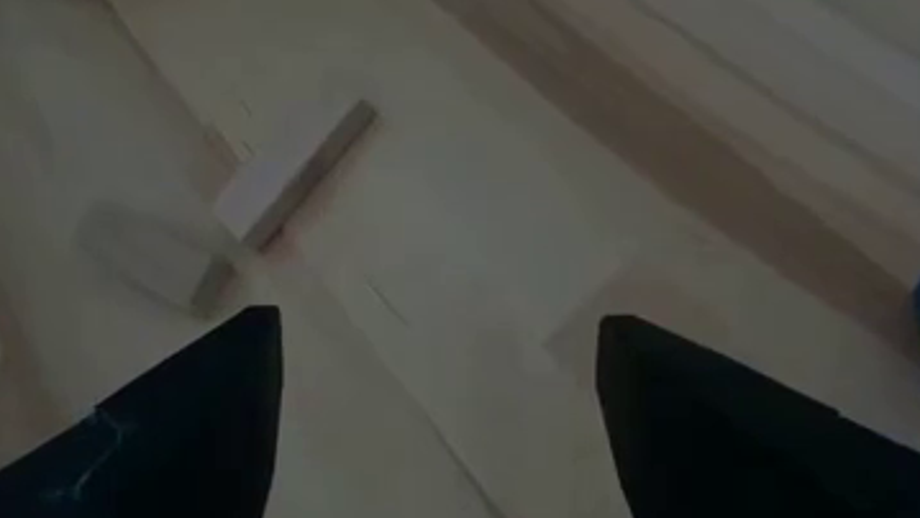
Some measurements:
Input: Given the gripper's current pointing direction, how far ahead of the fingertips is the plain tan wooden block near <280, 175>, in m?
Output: Roughly 0.23 m ahead of the tips.
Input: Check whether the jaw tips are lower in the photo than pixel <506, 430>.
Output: No.
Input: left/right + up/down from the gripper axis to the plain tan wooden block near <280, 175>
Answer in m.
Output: Move the gripper 0.05 m to the left and 0.06 m down.
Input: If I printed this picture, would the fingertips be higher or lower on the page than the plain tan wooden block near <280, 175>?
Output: The fingertips are lower in the picture.
